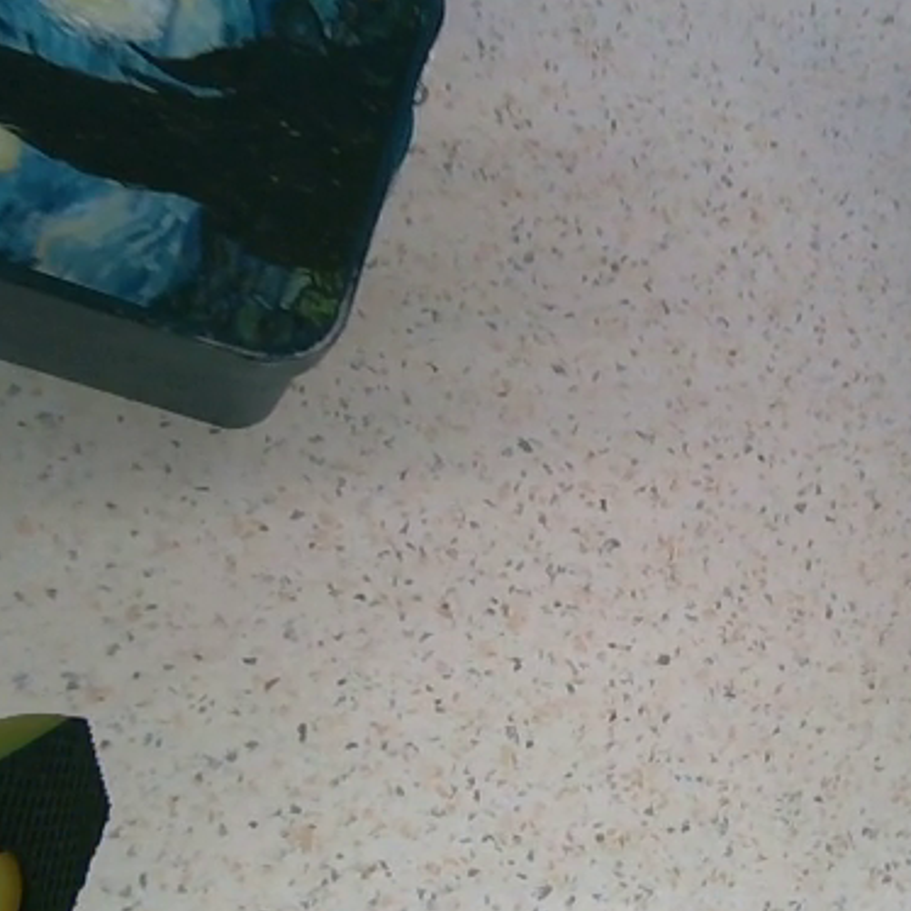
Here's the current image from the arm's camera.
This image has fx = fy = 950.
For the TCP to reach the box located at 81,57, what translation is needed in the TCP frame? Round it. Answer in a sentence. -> The move is 9 cm left, 5 cm up and 12 cm forward.
